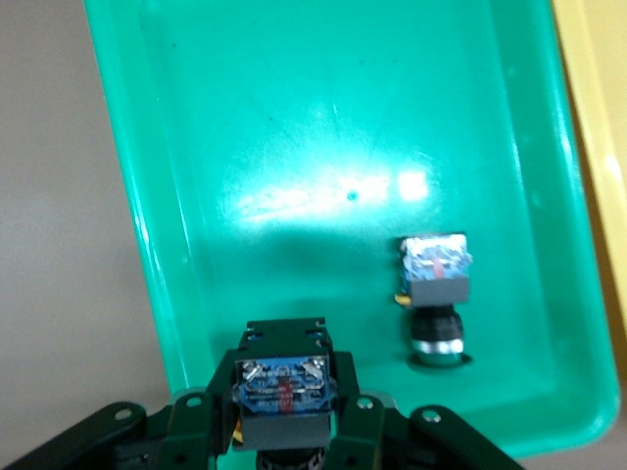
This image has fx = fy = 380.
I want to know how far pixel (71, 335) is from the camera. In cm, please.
roughly 23.9 cm
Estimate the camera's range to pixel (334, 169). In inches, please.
roughly 9.2 in
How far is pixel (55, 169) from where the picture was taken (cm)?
roughly 23.5 cm
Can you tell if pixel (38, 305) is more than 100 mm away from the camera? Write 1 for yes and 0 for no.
1
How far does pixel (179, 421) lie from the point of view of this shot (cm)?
roughly 10.7 cm
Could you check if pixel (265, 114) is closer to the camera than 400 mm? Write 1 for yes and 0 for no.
1
